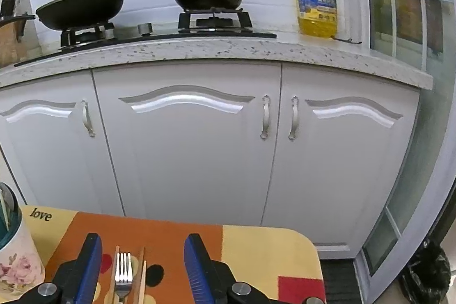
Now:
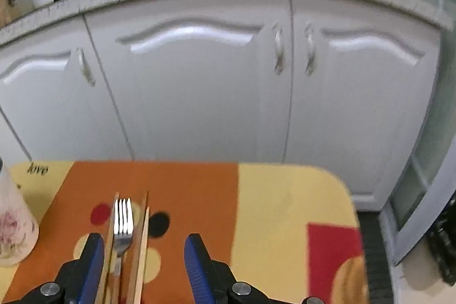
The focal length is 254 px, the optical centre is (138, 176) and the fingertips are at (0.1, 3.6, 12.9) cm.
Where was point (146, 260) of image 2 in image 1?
out of view
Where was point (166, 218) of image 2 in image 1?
[160, 270]
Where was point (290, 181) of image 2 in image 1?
[267, 240]
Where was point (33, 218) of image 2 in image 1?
[41, 262]
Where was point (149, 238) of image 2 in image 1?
[146, 286]
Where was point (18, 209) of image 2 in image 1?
[31, 253]
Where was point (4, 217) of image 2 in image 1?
[21, 261]
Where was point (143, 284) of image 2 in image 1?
out of view
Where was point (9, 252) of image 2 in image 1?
[20, 290]
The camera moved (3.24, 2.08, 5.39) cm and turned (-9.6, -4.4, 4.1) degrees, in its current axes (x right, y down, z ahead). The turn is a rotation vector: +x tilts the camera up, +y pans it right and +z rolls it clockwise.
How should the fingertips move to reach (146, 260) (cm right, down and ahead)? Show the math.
Same point in image 1: out of view, so can't triangulate
Depth ≈ 26.3 cm
Right of the camera ≈ 0.8 cm
Down from the camera ≈ 9.0 cm
From the fingertips = (right, down, depth) − fingertips = (0.8, 9.0, 26.3) − (0.1, 3.6, 12.9) = (0.7, 5.4, 13.4) cm
Would closing now pinch that exact spot? no
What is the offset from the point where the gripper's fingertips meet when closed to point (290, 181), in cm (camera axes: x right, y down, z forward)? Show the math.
Same point in image 1: (267, 240)
Lens distortion: too large to triangulate
Depth ≈ 28.1 cm
Right of the camera ≈ 19.3 cm
Down from the camera ≈ 0.5 cm
From the fingertips = (right, down, depth) − fingertips = (19.3, 0.5, 28.1) − (0.1, 3.6, 12.9) = (19.2, -3.1, 15.2) cm
Would closing now pinch that exact spot? no
